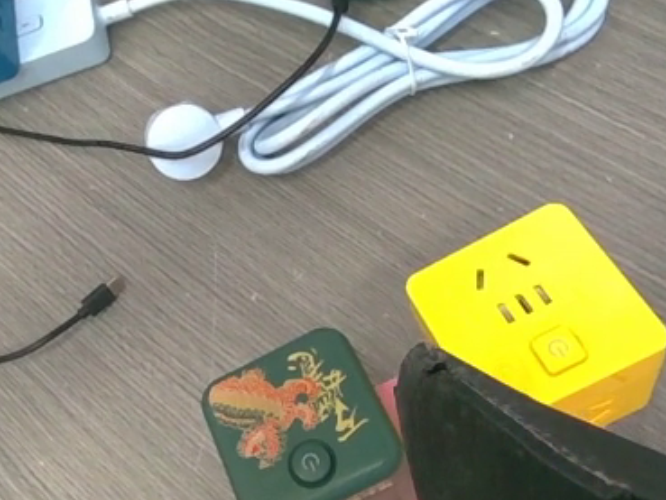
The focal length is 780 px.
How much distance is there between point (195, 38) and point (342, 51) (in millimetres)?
79

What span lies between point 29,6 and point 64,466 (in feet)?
0.803

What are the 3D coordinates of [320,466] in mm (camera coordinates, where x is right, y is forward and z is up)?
(-5, 248, -68)

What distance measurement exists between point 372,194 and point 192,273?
0.306ft

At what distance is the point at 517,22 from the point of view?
0.389m

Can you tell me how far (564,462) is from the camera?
93mm

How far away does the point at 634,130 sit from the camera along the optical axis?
1.208 ft

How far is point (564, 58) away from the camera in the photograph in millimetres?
382

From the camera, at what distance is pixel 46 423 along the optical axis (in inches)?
14.22

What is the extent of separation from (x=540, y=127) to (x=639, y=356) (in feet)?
0.502

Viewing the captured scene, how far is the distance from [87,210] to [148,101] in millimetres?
67

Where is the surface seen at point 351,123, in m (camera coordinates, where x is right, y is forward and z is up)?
(0.006, 0.363, 0.057)

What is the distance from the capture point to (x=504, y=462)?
106mm

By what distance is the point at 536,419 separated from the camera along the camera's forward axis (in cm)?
10.8

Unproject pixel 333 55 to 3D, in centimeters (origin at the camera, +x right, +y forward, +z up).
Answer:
(-0.2, 40.0, 9.8)

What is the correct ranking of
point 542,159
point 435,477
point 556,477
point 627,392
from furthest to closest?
point 542,159 → point 627,392 → point 435,477 → point 556,477

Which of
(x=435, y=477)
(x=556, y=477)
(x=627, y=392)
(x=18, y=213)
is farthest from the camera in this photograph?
(x=18, y=213)

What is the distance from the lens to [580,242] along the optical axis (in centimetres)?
26.7

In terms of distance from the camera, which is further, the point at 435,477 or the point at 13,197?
the point at 13,197

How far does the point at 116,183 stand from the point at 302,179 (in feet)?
0.320

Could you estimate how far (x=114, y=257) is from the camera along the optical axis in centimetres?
38.3

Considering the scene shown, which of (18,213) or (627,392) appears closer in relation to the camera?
(627,392)

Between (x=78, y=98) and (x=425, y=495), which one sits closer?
(x=425, y=495)
